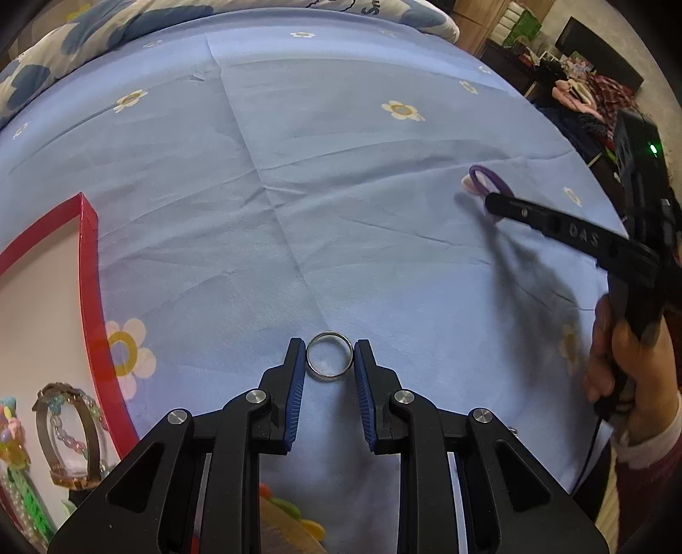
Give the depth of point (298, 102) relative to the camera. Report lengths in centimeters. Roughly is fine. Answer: Maybe 22 centimeters.
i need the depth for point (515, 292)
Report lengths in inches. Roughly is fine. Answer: Roughly 7 inches from the viewpoint.
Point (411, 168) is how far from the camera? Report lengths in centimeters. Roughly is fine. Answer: About 21 centimeters.
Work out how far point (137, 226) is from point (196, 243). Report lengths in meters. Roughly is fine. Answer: 0.05 meters or so.
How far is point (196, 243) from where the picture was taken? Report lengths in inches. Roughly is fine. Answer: Approximately 6 inches.
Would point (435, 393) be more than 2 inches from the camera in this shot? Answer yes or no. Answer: Yes.
